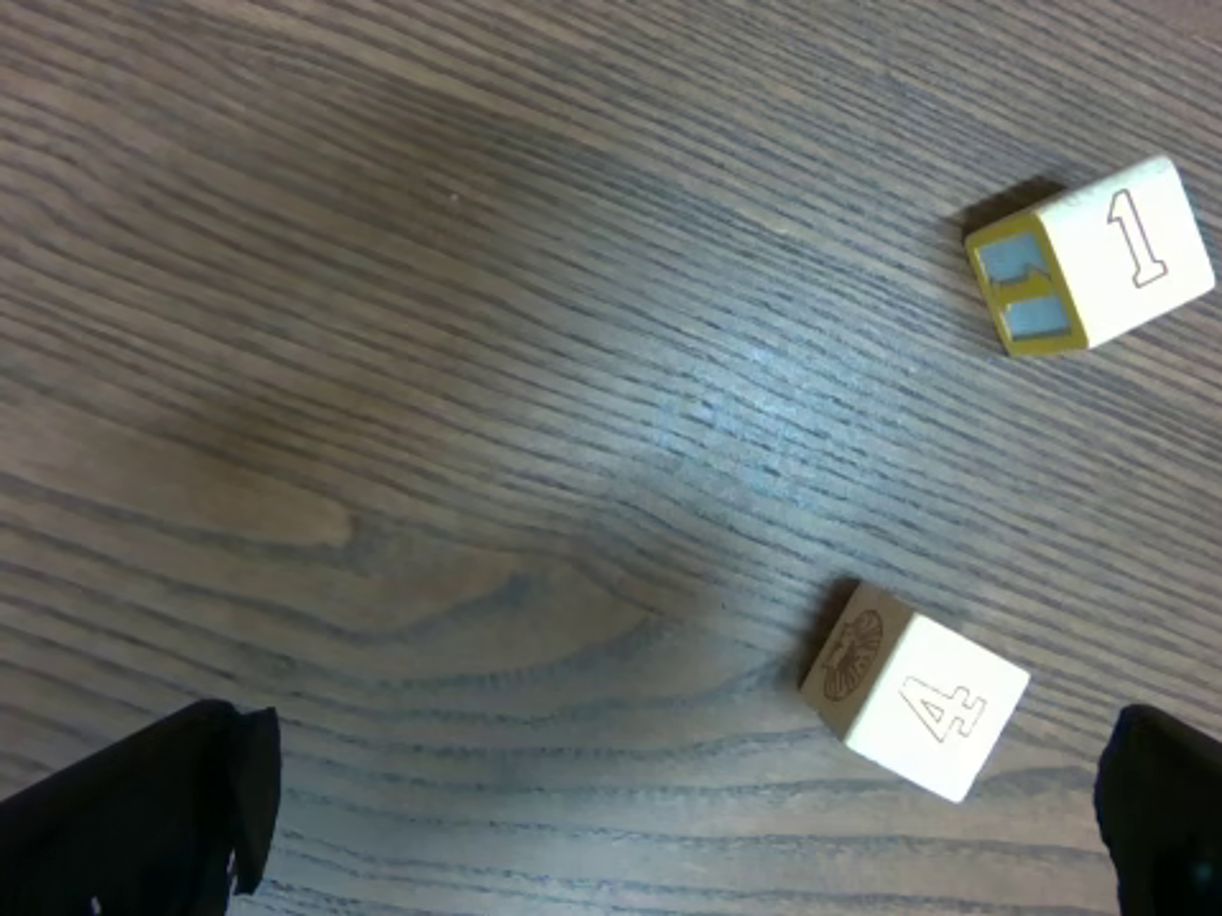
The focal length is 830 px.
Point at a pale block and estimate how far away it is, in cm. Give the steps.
Location: (912, 690)
Opposite edges: (825, 647), (995, 741)
Span in pixels = √((995 − 825)² + (741 − 647)²) = 194 px
Actual span ≈ 3.8 cm
Distance from the camera = focal length × actual span ÷ span in pixels = 830 × 3.8 ÷ 194 = 16.3 cm
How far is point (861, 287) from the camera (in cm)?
18.6
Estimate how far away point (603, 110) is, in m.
0.176
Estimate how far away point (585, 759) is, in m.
0.185
